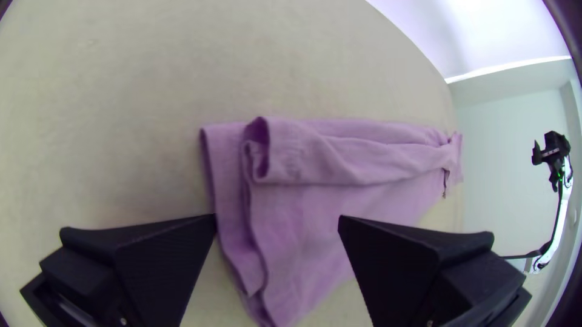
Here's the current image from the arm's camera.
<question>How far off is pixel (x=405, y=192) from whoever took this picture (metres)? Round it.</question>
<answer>Its depth is about 0.21 m.</answer>
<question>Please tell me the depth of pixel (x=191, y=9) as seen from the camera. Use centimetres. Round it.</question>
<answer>11 cm or so.</answer>
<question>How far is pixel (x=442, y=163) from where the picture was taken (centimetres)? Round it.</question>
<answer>The camera is 29 cm from pixel (x=442, y=163).</answer>
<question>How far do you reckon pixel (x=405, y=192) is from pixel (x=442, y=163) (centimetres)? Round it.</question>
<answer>I'd say 17 cm.</answer>
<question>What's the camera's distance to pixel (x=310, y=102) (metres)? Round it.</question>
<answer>I'd estimate 0.16 m.</answer>
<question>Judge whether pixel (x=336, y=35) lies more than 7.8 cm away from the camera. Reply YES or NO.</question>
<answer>YES</answer>
